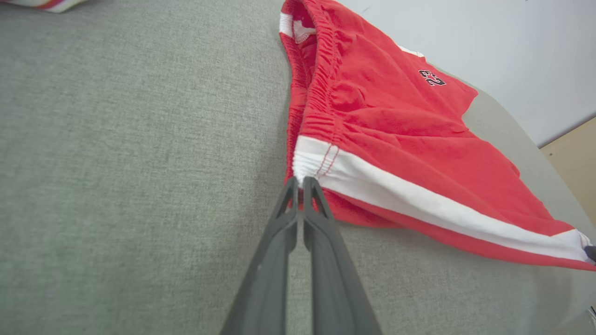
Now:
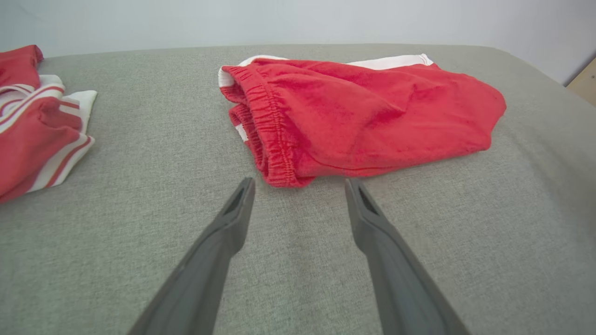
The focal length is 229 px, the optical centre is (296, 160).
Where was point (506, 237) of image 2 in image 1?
hidden
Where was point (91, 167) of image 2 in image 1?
[100, 12]
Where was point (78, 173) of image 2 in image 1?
[83, 12]
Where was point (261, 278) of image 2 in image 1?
[264, 176]
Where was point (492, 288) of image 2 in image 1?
[461, 261]
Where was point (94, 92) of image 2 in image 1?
out of view
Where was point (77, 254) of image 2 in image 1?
[60, 83]
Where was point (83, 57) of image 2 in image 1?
out of view
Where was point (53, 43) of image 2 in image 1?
out of view
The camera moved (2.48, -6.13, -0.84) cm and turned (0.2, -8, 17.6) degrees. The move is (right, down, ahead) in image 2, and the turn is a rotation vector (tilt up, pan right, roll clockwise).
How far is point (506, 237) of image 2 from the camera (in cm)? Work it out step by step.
In image 1: hidden, so can't triangulate
Depth by eye ≈ 18.3 cm
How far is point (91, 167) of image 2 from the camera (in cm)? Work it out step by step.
In image 1: (100, 12)
Lens distortion: too large to triangulate
Depth by eye ≈ 16.9 cm
